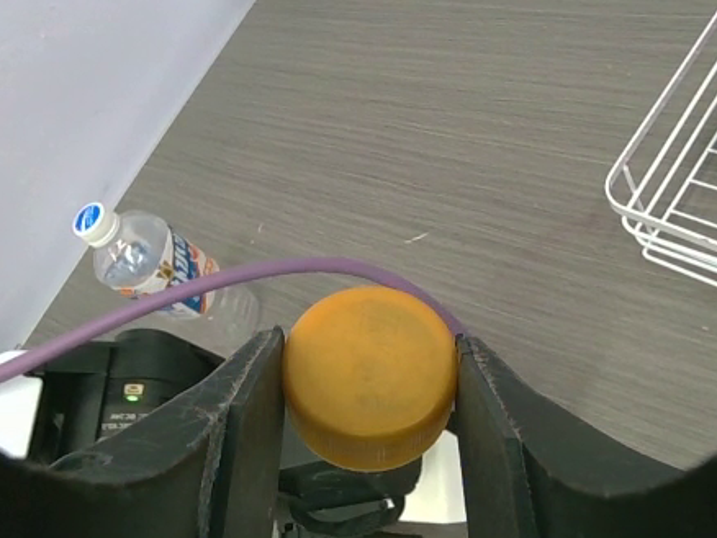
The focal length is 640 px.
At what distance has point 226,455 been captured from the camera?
0.254ft

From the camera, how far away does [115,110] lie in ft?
2.822

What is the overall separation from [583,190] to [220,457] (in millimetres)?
519

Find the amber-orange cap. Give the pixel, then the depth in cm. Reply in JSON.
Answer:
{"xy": [370, 373], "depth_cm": 13.3}

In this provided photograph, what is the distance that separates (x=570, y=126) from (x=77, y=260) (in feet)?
1.985

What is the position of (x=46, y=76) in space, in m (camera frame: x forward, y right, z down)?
(0.781, -0.374, -0.232)

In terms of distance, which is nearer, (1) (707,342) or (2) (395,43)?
(1) (707,342)

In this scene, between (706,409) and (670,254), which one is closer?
(706,409)

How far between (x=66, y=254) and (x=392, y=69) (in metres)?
0.494

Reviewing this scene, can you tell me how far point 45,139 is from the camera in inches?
31.59

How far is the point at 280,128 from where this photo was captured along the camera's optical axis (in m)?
0.752

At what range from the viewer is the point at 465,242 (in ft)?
1.871

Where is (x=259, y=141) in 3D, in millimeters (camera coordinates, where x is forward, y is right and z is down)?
(759, -116, -150)

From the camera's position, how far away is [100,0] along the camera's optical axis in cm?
80.5

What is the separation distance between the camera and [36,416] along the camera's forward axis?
25.8 centimetres

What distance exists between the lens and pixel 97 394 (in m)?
0.267

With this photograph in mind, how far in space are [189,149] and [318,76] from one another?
188mm

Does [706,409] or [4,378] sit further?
[706,409]
